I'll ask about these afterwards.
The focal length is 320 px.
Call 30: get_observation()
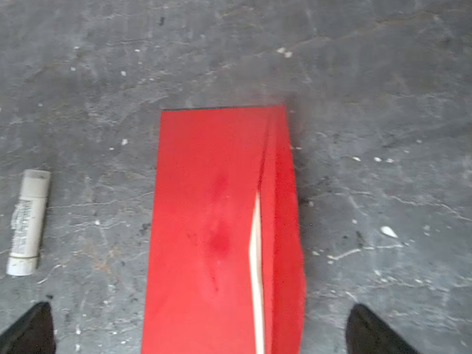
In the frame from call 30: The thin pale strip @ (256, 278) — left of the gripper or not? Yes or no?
no
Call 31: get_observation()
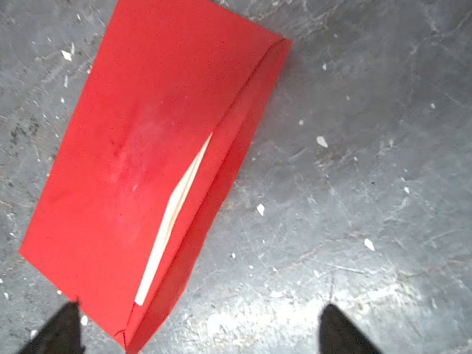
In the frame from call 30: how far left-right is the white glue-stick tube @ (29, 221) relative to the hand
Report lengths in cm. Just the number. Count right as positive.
-17.0
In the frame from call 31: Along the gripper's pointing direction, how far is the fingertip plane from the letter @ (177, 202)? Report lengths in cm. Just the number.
10.4
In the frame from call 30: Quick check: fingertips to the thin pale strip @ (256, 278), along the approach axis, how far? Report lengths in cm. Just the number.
11.1
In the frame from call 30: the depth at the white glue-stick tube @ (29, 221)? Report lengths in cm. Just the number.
32.5
